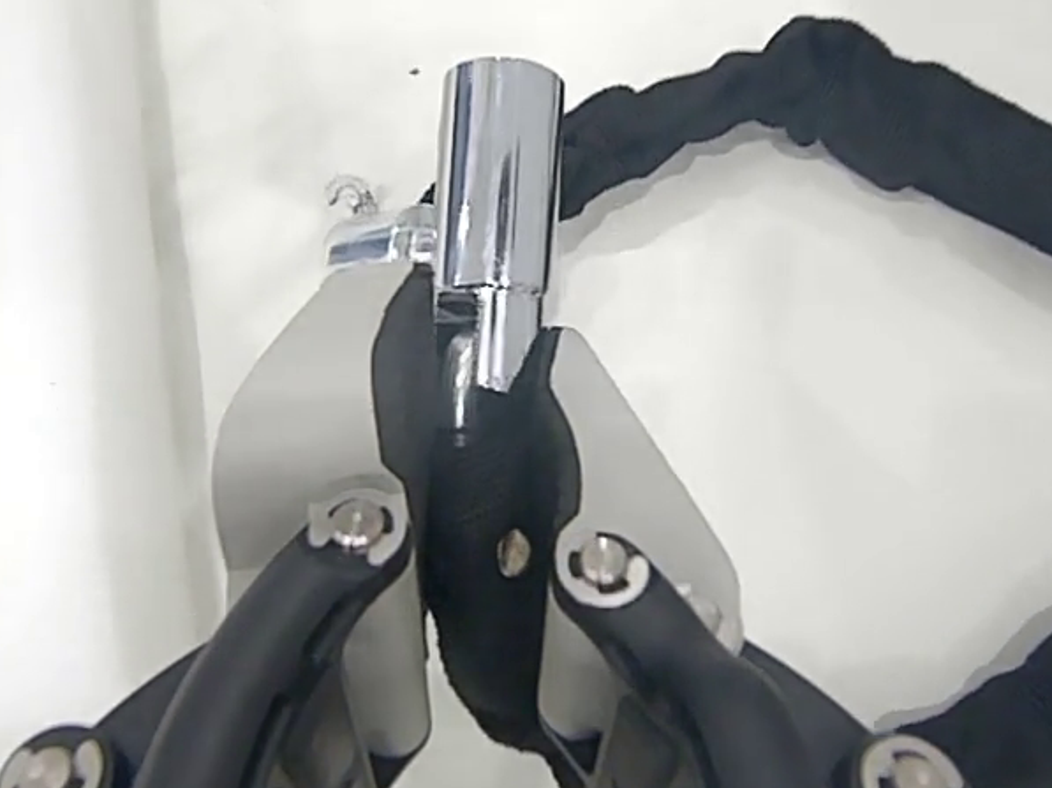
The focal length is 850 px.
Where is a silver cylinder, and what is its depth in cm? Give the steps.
Position in the image: (501, 110)
Endpoints: (436, 237), (552, 244)
Apparent span = √((552 − 436)² + (244 − 237)²) = 116 px
Physical span ≈ 1.7 cm
Distance = focal length × physical span ÷ apparent span = 850 × 1.7 ÷ 116 = 12.5 cm
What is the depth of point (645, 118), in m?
0.194
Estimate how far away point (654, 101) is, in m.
0.195
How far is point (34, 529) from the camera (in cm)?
13.9
